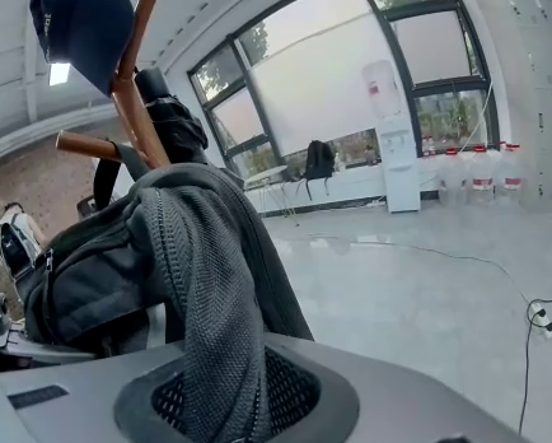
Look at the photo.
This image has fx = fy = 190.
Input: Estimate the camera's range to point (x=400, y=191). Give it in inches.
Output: Around 63.6 inches.
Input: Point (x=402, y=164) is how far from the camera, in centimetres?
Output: Approximately 150.7 centimetres.
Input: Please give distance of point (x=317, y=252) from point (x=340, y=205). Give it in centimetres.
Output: I'd say 89.6 centimetres.
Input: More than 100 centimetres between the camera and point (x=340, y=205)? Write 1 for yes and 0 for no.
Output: 1
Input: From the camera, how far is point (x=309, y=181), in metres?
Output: 2.260 metres from the camera.
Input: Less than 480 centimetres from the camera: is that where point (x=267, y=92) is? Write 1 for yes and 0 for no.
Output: 1
